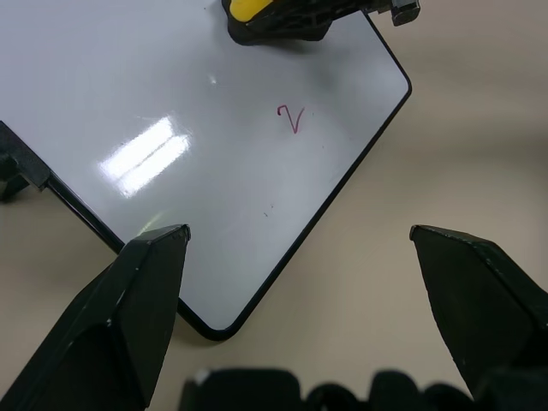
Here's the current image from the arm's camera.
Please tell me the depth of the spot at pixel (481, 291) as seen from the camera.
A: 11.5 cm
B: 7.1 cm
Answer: B: 7.1 cm
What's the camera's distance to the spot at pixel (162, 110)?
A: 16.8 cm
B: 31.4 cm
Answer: A: 16.8 cm
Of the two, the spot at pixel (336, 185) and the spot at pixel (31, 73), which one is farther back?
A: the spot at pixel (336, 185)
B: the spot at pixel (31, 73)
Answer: A: the spot at pixel (336, 185)
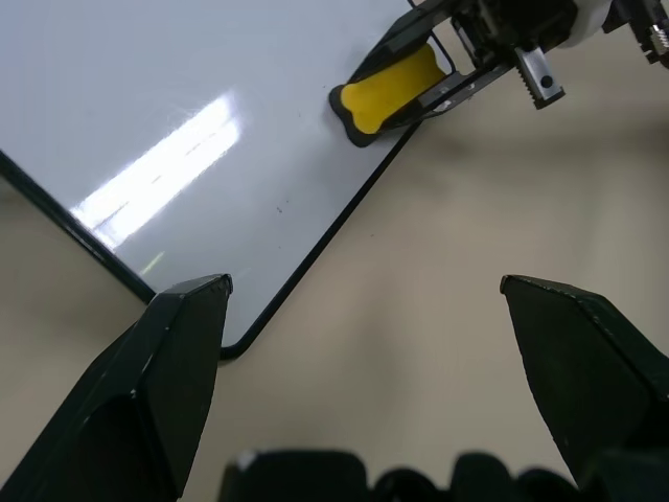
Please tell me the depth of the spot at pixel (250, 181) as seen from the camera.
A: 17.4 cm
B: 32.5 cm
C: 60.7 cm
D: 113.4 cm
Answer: A: 17.4 cm
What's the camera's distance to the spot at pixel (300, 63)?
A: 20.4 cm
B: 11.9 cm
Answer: A: 20.4 cm
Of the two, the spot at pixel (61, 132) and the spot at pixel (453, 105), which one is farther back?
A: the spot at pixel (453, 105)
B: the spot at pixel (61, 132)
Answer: A: the spot at pixel (453, 105)
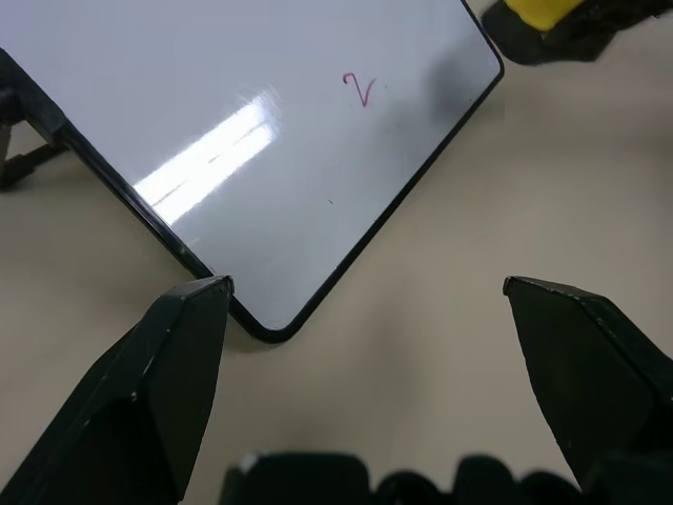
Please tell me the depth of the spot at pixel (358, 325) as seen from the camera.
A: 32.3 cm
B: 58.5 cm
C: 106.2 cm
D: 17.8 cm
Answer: D: 17.8 cm
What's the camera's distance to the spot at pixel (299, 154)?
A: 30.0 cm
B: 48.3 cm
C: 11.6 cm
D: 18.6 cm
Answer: D: 18.6 cm
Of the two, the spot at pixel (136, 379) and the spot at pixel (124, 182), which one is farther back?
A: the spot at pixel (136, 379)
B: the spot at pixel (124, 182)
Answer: B: the spot at pixel (124, 182)
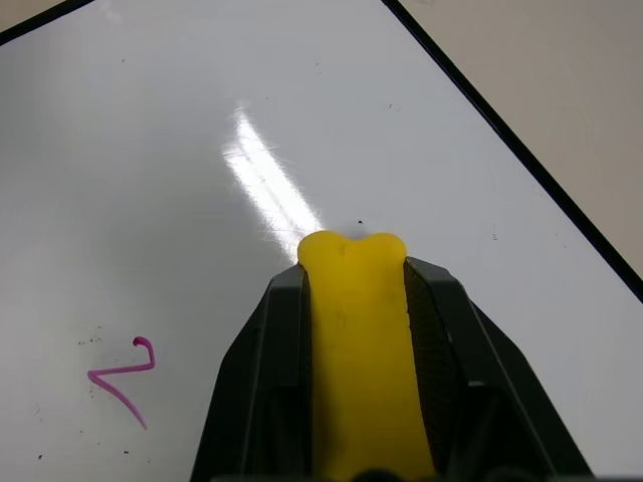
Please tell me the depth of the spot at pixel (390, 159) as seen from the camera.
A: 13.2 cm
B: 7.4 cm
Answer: A: 13.2 cm
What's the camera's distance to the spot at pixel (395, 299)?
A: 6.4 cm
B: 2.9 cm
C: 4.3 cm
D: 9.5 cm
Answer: D: 9.5 cm
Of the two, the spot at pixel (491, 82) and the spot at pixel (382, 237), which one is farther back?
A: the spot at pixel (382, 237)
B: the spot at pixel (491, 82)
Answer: B: the spot at pixel (491, 82)
